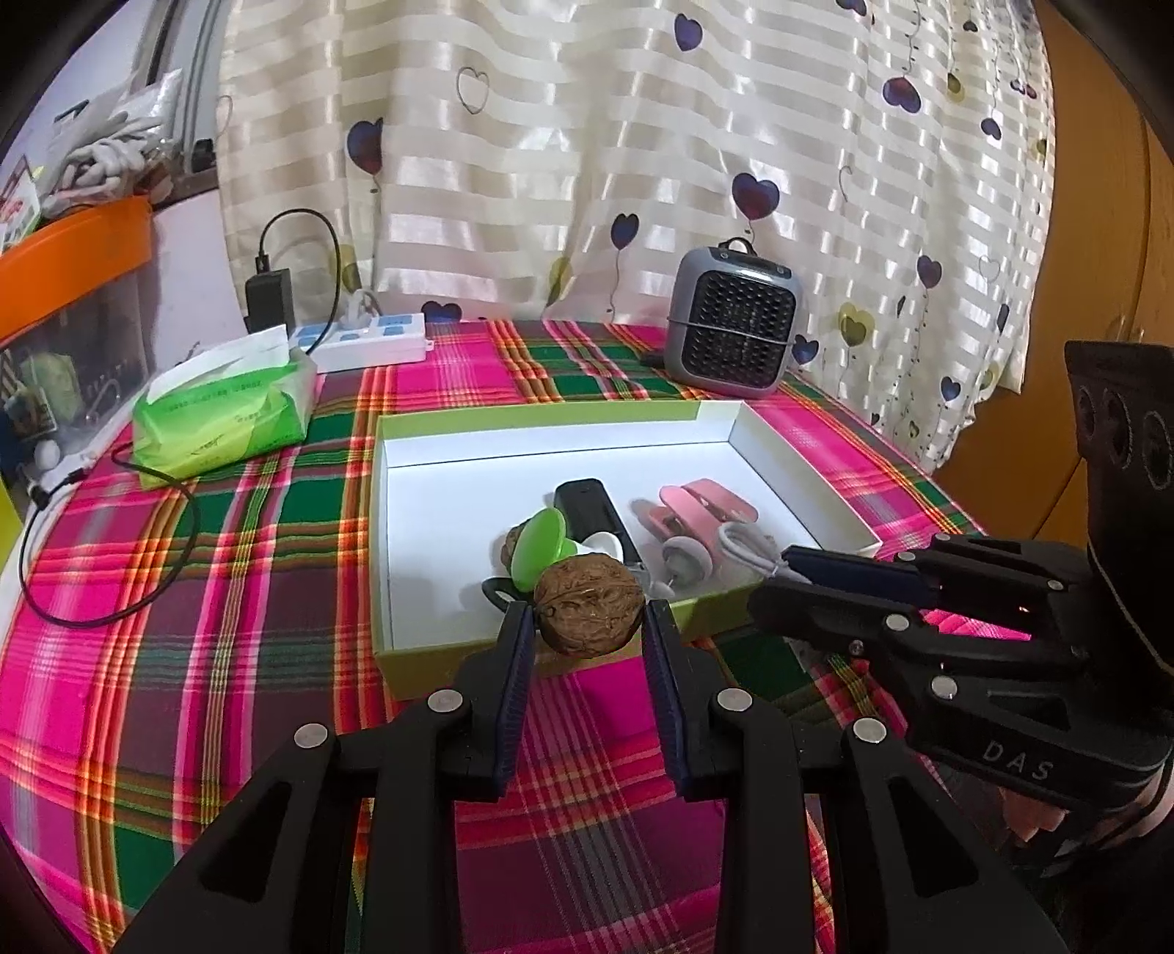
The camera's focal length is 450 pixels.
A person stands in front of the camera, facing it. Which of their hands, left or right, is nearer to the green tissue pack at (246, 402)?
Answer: Right.
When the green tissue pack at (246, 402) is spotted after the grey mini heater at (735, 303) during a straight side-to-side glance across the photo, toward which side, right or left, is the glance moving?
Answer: Left.
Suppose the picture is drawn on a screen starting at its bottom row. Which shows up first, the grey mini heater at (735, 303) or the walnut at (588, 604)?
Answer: The walnut.
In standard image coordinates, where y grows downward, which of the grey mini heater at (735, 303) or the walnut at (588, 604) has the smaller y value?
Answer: The grey mini heater.
